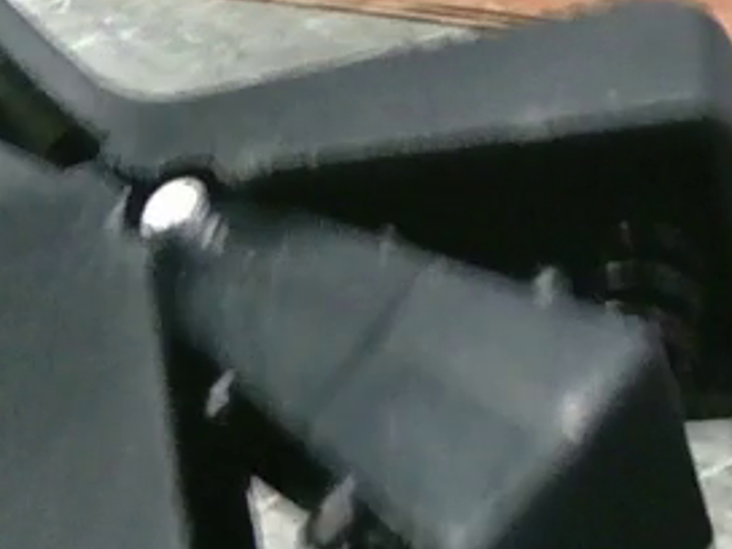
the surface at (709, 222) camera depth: 64 mm
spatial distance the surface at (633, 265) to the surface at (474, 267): 9 mm
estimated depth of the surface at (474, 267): 69 mm
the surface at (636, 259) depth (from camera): 67 mm
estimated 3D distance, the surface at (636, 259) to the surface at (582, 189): 6 mm
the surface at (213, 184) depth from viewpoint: 70 mm
